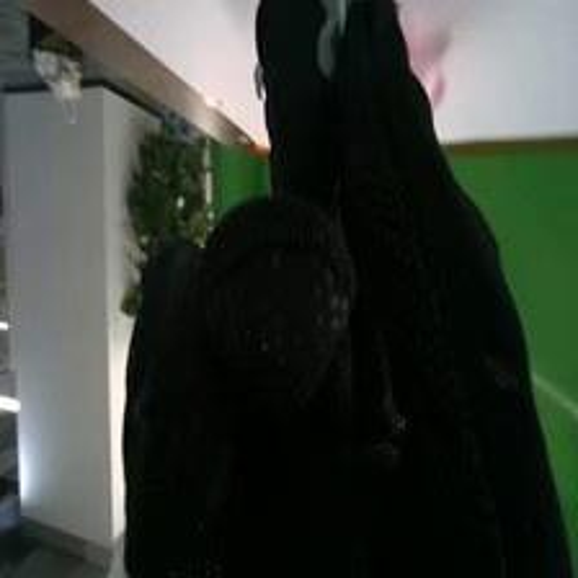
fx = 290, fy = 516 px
depth from camera for the point at 37,34
A) 0.67 m
B) 1.46 m
C) 6.91 m
D) 3.17 m
B
depth from camera for the point at 52,166
A) 3.67 m
B) 2.60 m
B
depth from camera for the point at 50,488
A) 5.99 m
B) 2.73 m
C) 1.25 m
B
depth from camera for the point at 119,274
A) 1.63 m
B) 2.68 m
B
depth from camera for the point at 47,316
A) 2.66 m
B) 1.76 m
C) 1.16 m
D) 4.02 m
A
